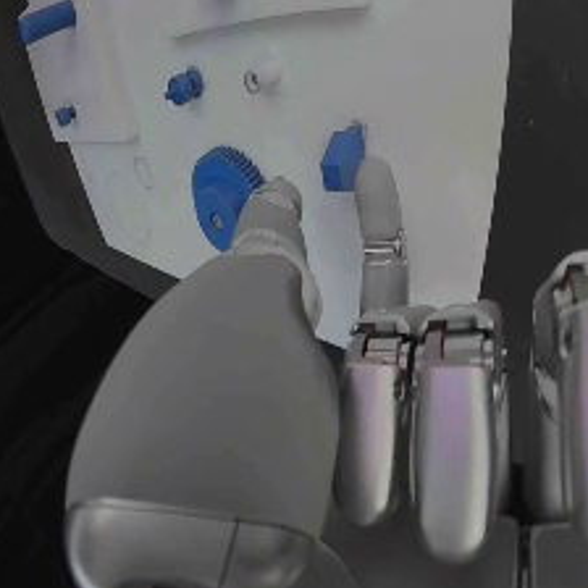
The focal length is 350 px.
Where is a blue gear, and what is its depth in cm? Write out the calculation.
Position in the image: (224, 179)
Edge pixels: (201, 228), (239, 153)
Span in the image = sqrt((239 - 201)**2 + (228 - 153)**2) = 84 px
Physical span ~ 4.1 cm
Depth = focal length * physical span / span in the image = 350 * 4.1 / 84 = 17.1 cm
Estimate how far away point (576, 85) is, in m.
0.099
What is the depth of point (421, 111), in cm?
12.9
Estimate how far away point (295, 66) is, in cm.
14.3
